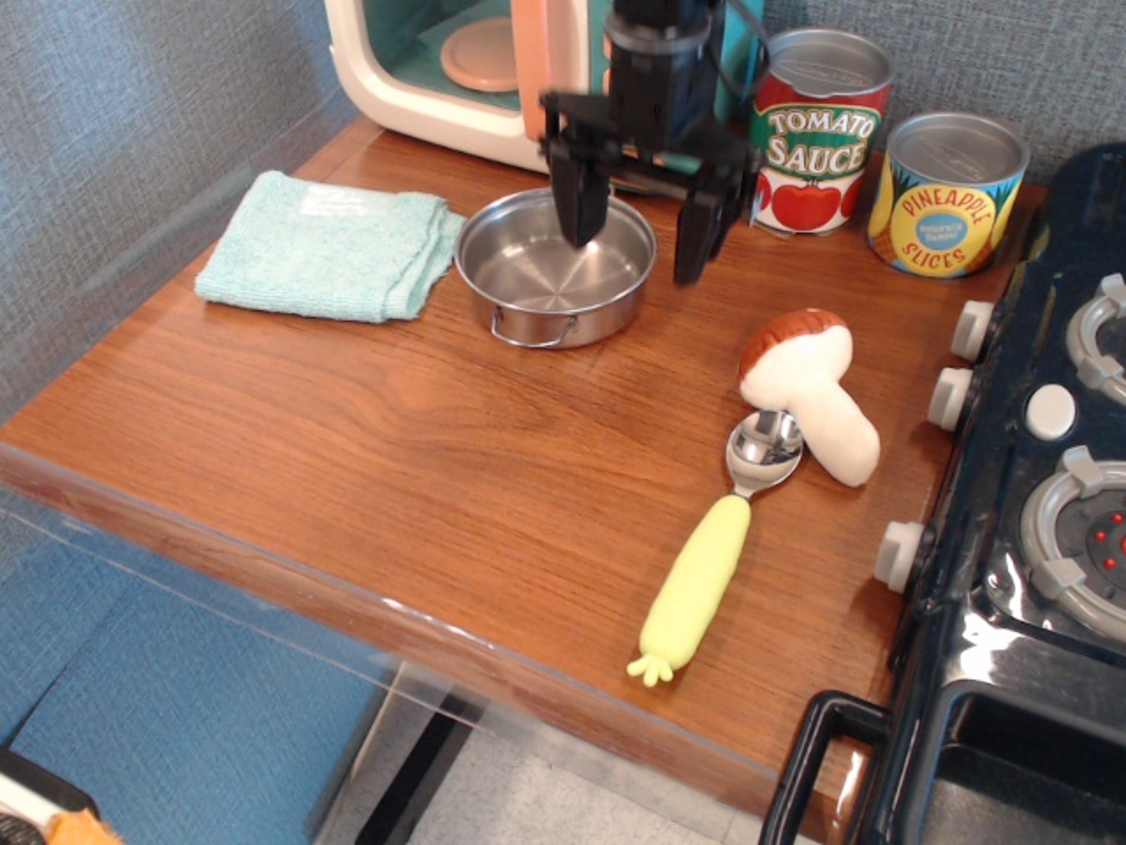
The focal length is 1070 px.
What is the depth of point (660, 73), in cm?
40.3
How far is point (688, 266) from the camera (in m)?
0.457
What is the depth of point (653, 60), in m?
0.392
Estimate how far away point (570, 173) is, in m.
0.455
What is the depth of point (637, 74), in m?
0.409
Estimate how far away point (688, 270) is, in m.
0.459
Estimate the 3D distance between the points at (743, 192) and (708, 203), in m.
0.015
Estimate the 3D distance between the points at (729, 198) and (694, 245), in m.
0.025
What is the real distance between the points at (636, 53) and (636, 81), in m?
0.019
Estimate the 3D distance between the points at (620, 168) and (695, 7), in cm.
7.8
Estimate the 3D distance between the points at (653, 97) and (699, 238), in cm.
6.2
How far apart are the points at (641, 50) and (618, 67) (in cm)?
2.2
